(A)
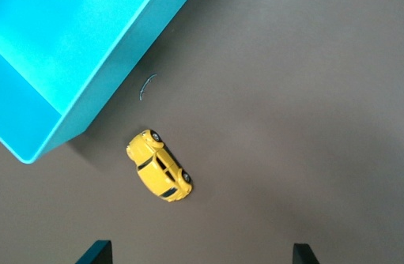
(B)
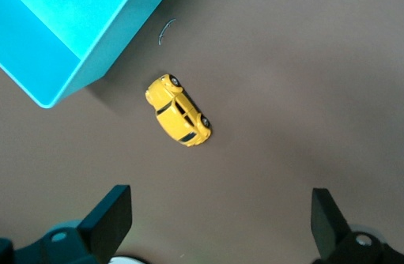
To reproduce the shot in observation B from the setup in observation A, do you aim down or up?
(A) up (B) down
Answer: B
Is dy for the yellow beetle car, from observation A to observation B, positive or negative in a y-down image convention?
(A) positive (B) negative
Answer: B
